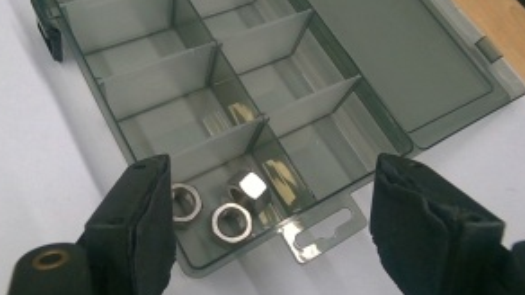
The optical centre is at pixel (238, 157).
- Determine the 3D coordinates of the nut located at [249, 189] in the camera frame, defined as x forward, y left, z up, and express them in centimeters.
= (19.8, -0.5, -1.6)
